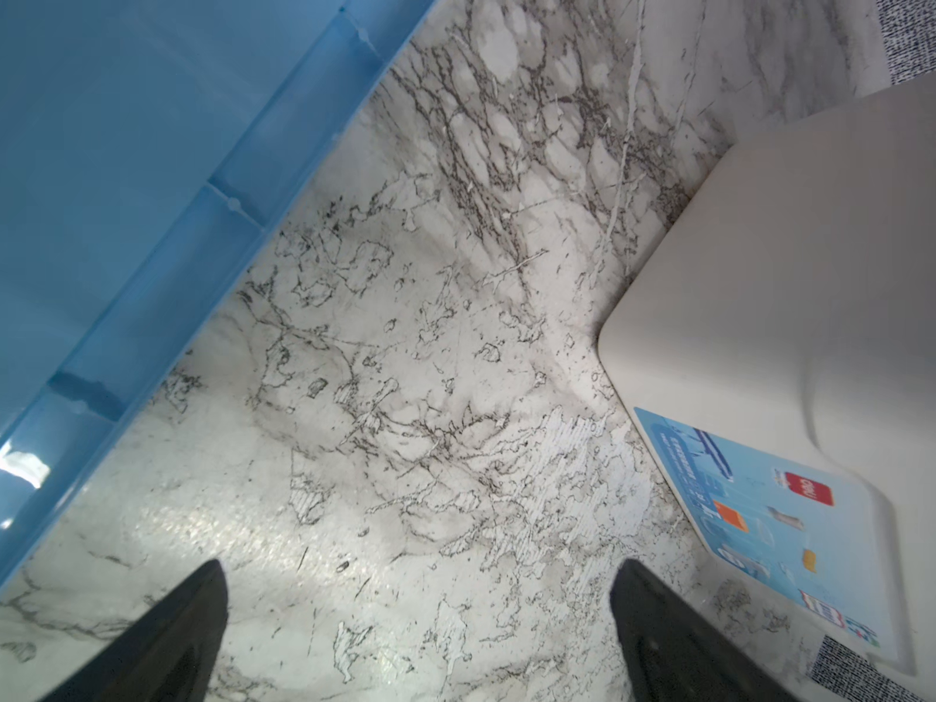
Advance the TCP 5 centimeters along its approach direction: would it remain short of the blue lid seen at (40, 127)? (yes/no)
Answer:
Yes.
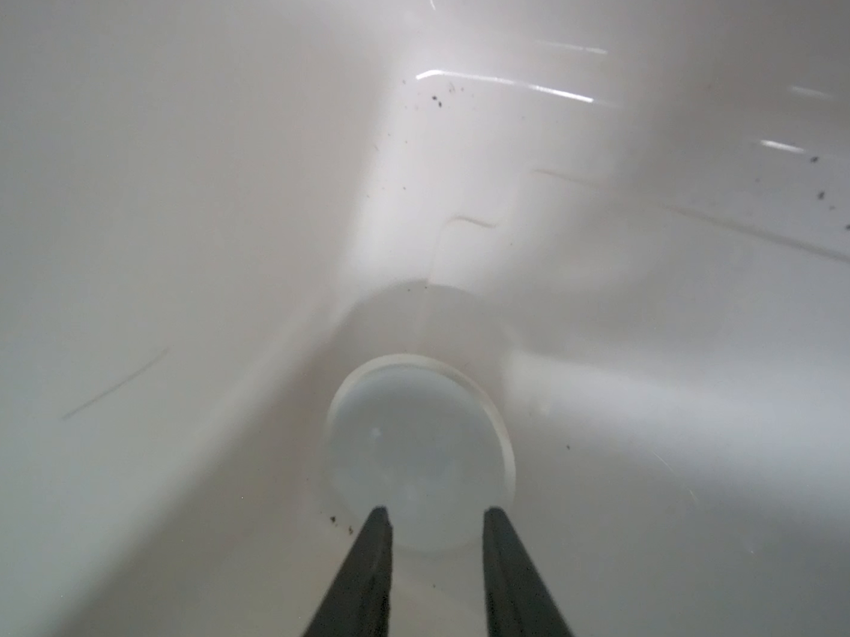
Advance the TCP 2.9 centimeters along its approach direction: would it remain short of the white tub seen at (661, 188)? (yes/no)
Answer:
Yes.
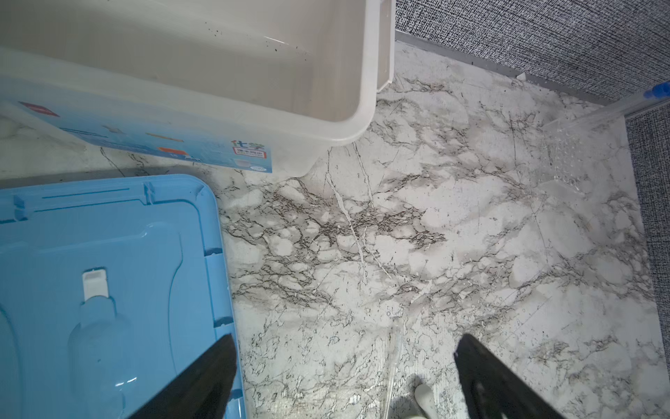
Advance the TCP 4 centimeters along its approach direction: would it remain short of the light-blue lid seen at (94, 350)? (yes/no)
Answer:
Yes.
